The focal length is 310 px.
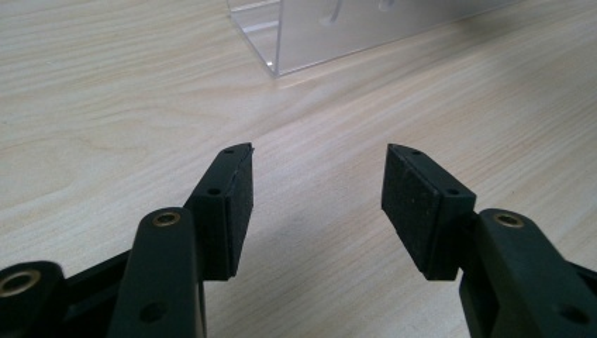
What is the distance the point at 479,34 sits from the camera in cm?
22.7

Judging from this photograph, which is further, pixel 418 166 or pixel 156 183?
pixel 156 183

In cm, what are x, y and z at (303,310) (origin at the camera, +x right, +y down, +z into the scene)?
(0.2, 5.4, 11.7)

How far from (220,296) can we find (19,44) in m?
0.177

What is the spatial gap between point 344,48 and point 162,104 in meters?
0.111

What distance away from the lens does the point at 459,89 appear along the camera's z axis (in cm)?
19.3

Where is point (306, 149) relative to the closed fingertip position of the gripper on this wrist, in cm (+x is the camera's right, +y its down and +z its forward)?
(-0.6, -1.2, 4.3)

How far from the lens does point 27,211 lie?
4.80 inches

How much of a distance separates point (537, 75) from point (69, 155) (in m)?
0.285

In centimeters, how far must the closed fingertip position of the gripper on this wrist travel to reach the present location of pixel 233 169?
3.8

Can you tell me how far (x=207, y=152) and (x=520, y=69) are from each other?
0.713ft

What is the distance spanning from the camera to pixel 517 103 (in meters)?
0.193

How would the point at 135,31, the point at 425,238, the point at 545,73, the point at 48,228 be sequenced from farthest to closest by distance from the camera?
the point at 545,73
the point at 135,31
the point at 48,228
the point at 425,238

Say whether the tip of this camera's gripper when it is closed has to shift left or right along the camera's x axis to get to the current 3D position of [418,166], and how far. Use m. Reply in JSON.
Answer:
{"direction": "right", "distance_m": 0.024}

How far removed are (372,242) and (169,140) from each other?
0.106m

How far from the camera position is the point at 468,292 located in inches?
2.79

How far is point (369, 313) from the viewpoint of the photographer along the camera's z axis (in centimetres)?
11.9

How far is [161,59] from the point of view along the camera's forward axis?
0.570 ft

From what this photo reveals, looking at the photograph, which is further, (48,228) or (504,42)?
(504,42)

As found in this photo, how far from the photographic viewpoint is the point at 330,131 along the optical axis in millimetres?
163

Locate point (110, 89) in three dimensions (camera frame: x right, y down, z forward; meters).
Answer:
(-0.099, -0.042, 0.159)

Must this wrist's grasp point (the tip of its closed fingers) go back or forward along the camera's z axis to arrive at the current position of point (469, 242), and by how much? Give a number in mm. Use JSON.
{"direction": "back", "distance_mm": 37}

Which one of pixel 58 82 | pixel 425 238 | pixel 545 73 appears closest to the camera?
pixel 425 238

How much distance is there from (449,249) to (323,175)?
0.078 metres

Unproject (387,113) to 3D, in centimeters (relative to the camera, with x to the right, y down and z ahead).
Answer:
(5.1, -3.2, 17.5)

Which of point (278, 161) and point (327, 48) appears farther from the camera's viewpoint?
point (327, 48)

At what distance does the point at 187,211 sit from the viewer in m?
0.071
